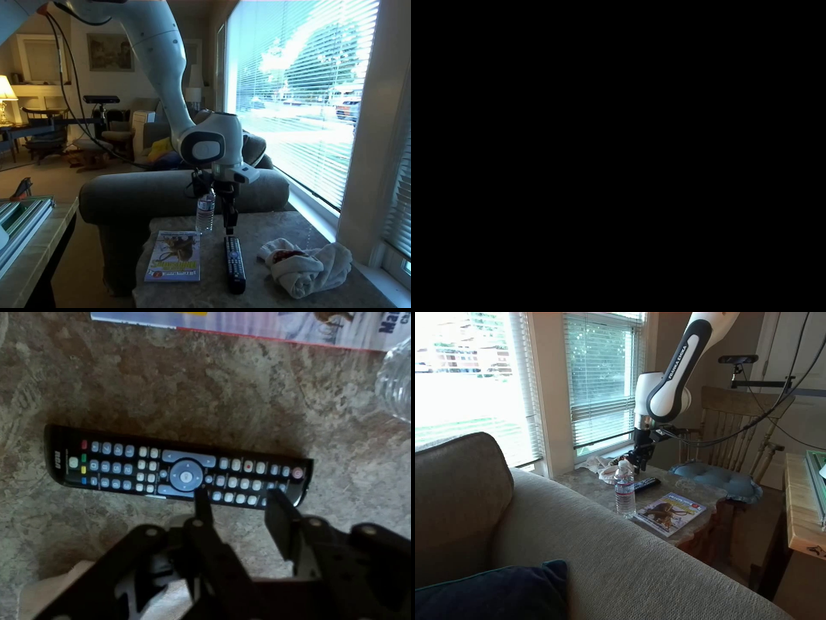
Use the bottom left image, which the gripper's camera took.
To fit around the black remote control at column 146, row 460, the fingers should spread 4.5 cm.
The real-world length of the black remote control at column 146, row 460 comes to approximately 20.1 cm.
